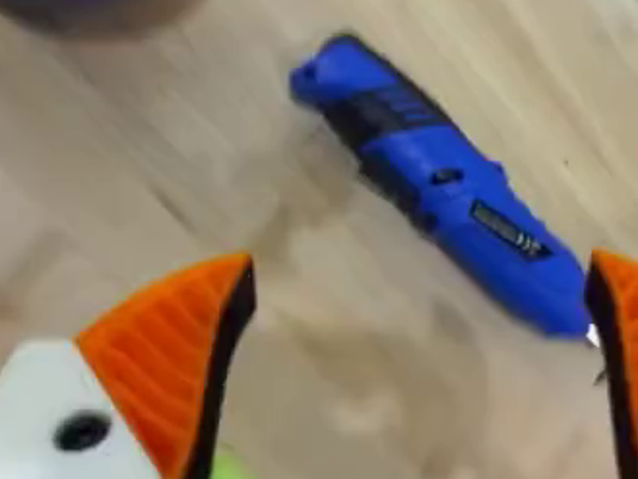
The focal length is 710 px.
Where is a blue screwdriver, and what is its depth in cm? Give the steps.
Pixel: (439, 189)
Edges: (417, 226), (485, 157)
Size in the image = sqrt((485 - 417)**2 + (226 - 157)**2) = 97 px
Real size ~ 5.0 cm
Distance from the camera = focal length * real size / size in the image = 710 * 5.0 / 97 = 36.6 cm
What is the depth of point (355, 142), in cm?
35.7
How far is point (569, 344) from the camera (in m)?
0.419
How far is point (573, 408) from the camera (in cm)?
41.6
